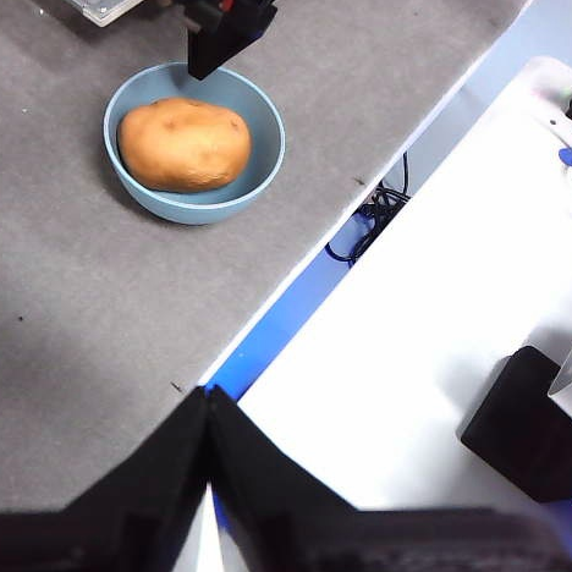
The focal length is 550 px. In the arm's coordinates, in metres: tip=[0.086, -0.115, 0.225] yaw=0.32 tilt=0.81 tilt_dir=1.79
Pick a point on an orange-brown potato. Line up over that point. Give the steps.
Orange-brown potato: at (182, 144)
Where the gripper would land: (169, 506)
Error right in the picture ≈ 0.001 m
Error up in the picture ≈ 0.222 m
Picture right, in the arm's axes = (cos(yaw), sin(yaw)) = (cos(0.32), sin(0.32)) = (0.949, 0.315)
Picture up, in the arm's axes = (-sin(yaw), cos(yaw)) = (-0.315, 0.949)
Move = error right × picture right + error up × picture up = 0.001 × (0.949, 0.315) + 0.222 × (-0.315, 0.949) = (-0.069, 0.211) m
Target = tip + move = (0.086, -0.115) + (-0.069, 0.211) = (0.017, 0.096) m
Distance to move = √((-0.069)² + 0.211²) = 0.222 m
Lined up to begin with (within 0.02 m)? 0.222 ≥ 0.02, so no
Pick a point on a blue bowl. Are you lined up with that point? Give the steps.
Blue bowl: at (263, 169)
Where the gripper would land: (169, 506)
Error right in the picture ≈ 0.057 m
Error up in the picture ≈ 0.213 m
Picture right, in the arm's axes = (cos(yaw), sin(yaw)) = (cos(0.32), sin(0.32)) = (0.949, 0.315)
Picture up, in the arm's axes = (-sin(yaw), cos(yaw)) = (-0.315, 0.949)
Move = error right × picture right + error up × picture up = 0.057 × (0.949, 0.315) + 0.213 × (-0.315, 0.949) = (-0.013, 0.220) m
Target = tip + move = (0.086, -0.115) + (-0.013, 0.220) = (0.073, 0.105) m
Distance to move = √((-0.013)² + 0.220²) = 0.220 m
Lined up (within 0.02 m)? 0.220 ≥ 0.02, so no
